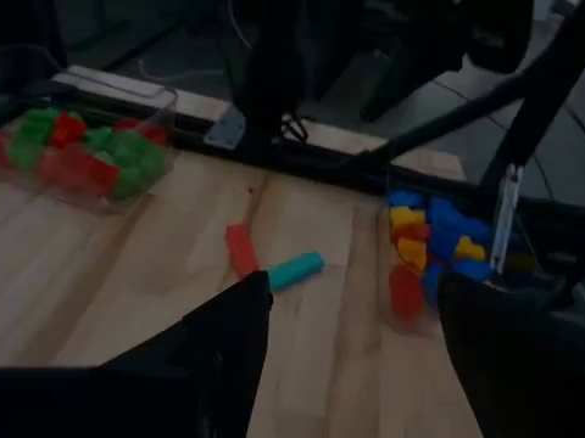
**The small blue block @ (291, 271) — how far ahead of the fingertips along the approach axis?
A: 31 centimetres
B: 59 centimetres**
A

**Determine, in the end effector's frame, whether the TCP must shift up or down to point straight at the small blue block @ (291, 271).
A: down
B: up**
A

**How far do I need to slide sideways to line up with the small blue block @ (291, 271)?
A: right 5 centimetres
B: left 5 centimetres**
B

